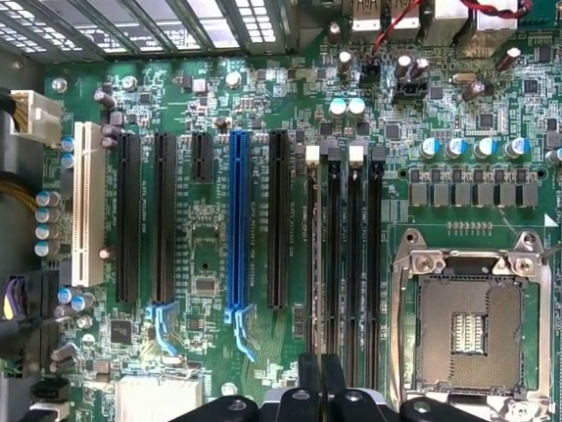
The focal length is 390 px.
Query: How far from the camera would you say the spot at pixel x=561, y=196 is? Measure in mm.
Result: 185 millimeters
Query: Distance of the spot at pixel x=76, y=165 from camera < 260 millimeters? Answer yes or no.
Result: Yes
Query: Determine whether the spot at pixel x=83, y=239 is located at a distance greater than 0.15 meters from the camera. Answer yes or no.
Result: Yes
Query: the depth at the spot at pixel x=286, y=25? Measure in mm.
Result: 179 millimeters
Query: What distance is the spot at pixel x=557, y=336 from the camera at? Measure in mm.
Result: 182 millimeters
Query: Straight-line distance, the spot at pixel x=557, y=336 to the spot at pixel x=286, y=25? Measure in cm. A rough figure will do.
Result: 20 centimeters
